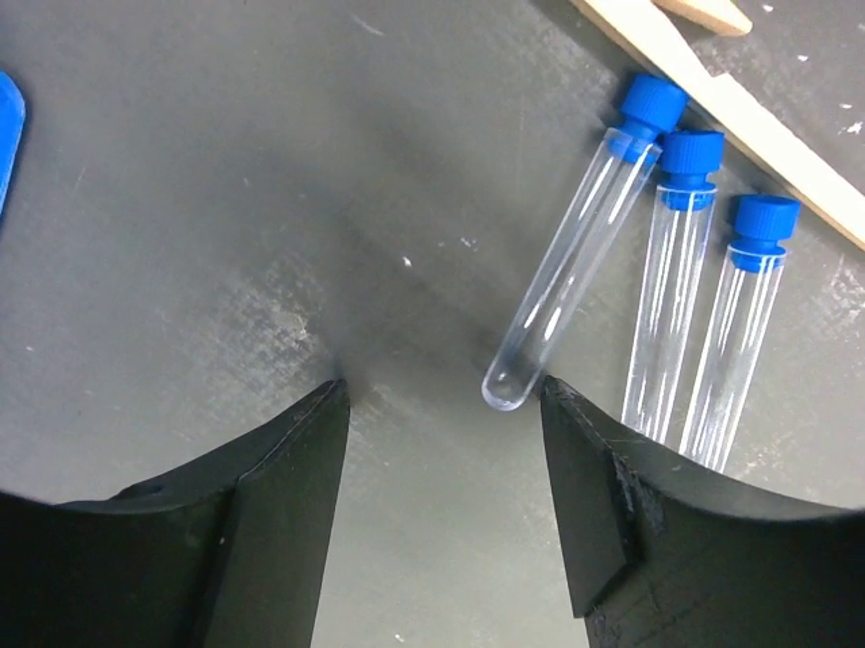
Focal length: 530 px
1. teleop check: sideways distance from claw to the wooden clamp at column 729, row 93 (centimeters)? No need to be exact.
6 centimetres right
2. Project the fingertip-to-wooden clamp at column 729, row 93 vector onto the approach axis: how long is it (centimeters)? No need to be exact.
3 centimetres
